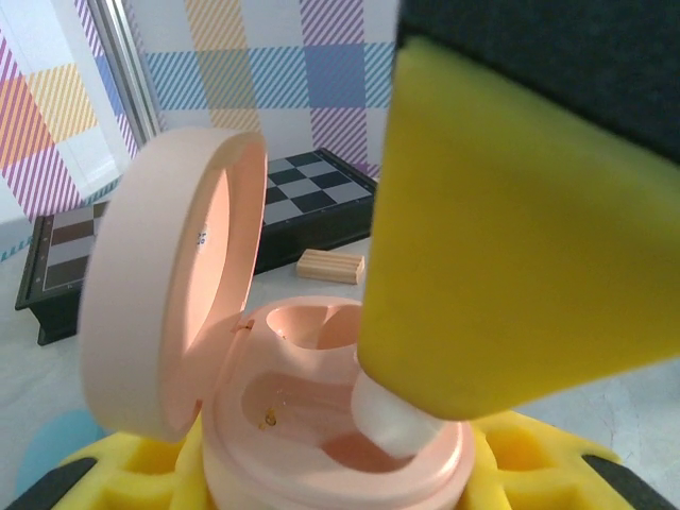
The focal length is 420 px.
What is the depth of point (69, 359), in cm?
33.5
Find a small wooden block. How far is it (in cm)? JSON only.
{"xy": [332, 265], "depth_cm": 39.4}
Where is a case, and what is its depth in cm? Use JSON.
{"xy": [228, 425], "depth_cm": 5.5}
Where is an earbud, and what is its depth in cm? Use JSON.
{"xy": [393, 420], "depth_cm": 5.2}
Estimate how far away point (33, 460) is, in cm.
23.7
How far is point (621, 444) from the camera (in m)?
0.245
